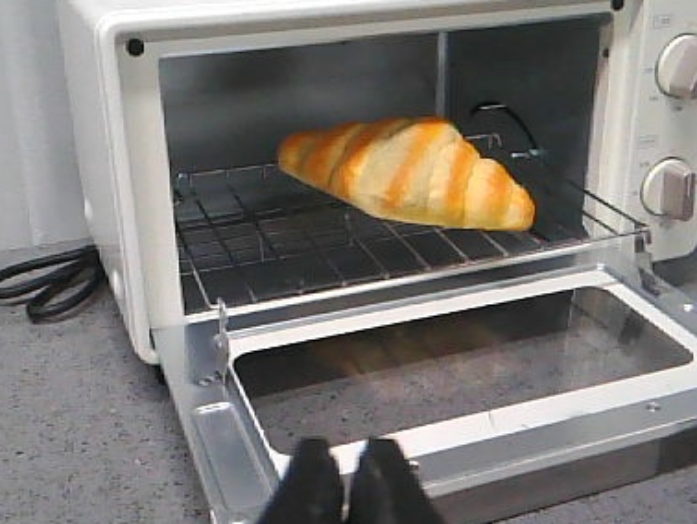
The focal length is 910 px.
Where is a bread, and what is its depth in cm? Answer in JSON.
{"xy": [404, 170], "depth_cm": 48.5}
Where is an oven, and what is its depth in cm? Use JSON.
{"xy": [526, 360], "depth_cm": 51.5}
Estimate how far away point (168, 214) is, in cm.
44.2
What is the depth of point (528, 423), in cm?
40.9
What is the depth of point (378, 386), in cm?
49.5
